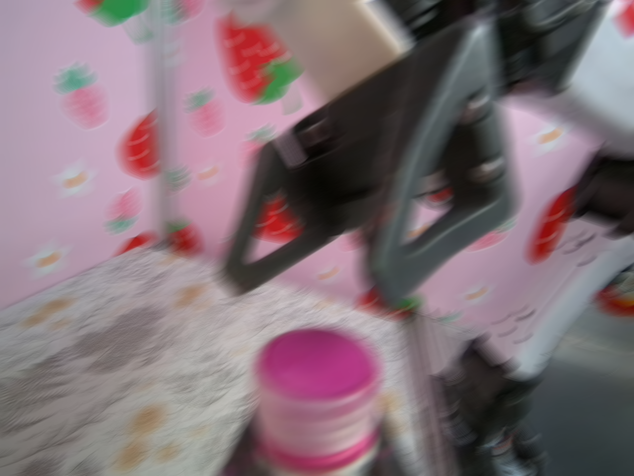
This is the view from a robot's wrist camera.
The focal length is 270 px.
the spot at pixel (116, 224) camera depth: 62.5 cm
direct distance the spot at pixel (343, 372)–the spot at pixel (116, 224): 72.7 cm
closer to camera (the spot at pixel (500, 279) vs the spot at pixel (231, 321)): The spot at pixel (231, 321)
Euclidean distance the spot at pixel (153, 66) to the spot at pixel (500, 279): 89.7 cm
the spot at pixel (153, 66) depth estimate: 60.2 cm
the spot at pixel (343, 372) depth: 6.5 cm
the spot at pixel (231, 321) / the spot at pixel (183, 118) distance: 46.1 cm
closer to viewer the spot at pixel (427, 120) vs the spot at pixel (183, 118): The spot at pixel (427, 120)
